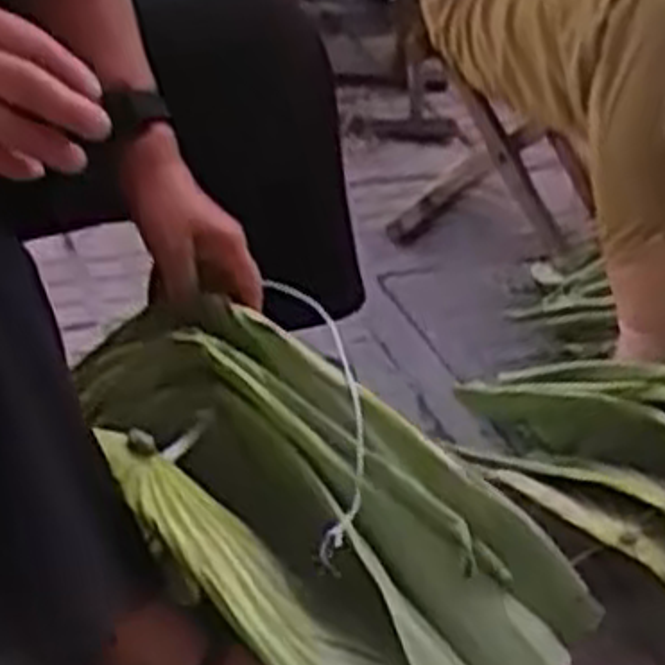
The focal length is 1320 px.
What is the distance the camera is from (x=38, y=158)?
74.7cm

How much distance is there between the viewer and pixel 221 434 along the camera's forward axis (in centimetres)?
97.9

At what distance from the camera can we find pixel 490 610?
89.7cm

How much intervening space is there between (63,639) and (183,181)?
0.357 m

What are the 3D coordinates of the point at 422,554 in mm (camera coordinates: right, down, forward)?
(61, 152, 899)

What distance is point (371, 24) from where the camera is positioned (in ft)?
7.036

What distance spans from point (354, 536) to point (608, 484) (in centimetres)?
22.0

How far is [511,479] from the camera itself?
3.466 feet

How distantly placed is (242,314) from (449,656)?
0.921 ft

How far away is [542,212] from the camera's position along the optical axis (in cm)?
166.4

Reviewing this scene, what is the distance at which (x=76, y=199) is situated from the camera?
0.970 metres

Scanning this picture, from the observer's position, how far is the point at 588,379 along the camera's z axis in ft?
3.678

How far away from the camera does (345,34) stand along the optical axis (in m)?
2.167

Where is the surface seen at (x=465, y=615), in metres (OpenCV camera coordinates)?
(0.091, 0.197, 0.902)

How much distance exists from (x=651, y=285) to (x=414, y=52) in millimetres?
451

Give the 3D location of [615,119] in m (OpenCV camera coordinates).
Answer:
(0.238, -0.178, 1.118)
